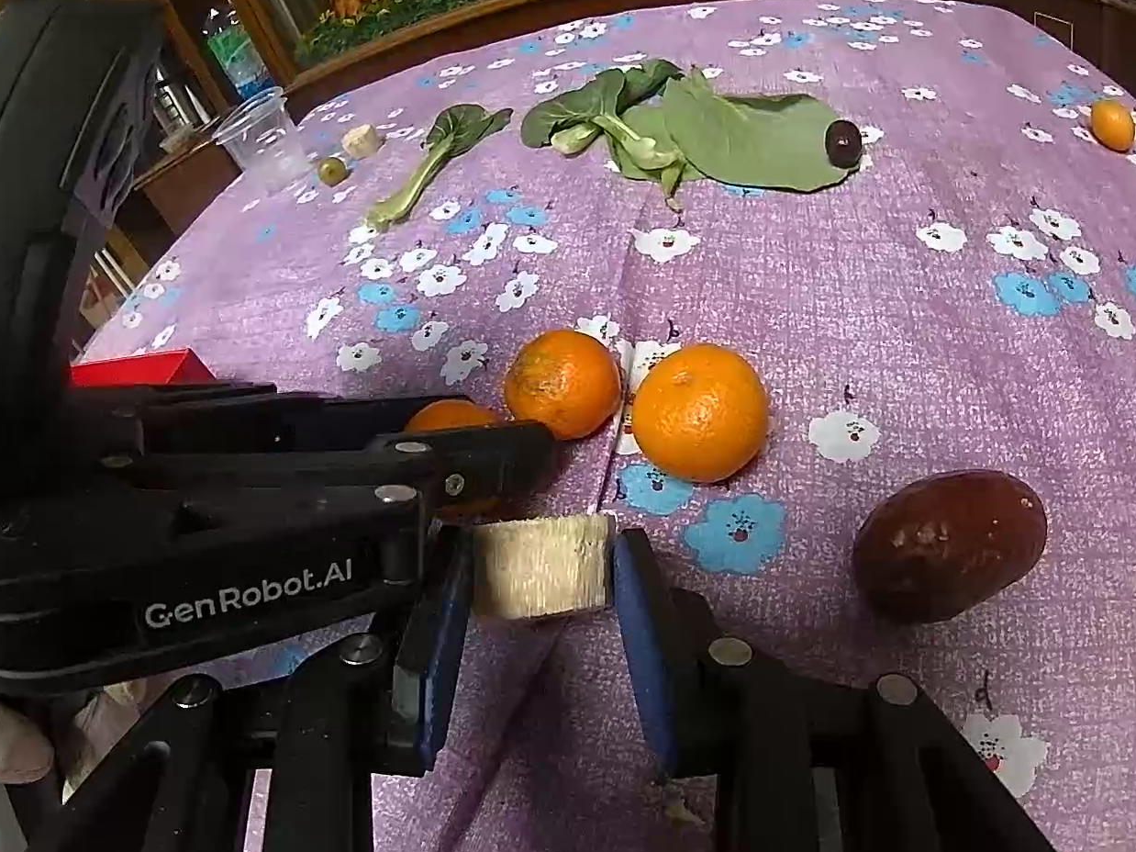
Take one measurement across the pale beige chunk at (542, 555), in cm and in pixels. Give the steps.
Physical size ≈ 2.2 cm
Edges: (541, 517), (546, 617)
Apparent size = √((546 − 541)² + (617 − 517)²) = 100 px
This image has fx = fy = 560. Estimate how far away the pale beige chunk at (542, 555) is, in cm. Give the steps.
Depth = focal length × physical size ÷ apparent size = 560 × 2.2 ÷ 100 = 12.3 cm
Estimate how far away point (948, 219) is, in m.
0.177
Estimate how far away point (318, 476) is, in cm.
9.4
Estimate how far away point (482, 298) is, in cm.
23.1
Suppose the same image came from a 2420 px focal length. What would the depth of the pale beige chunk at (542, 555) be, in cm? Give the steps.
Depth = focal length × physical size ÷ apparent size = 2420 × 2.2 ÷ 100 = 53.2 cm
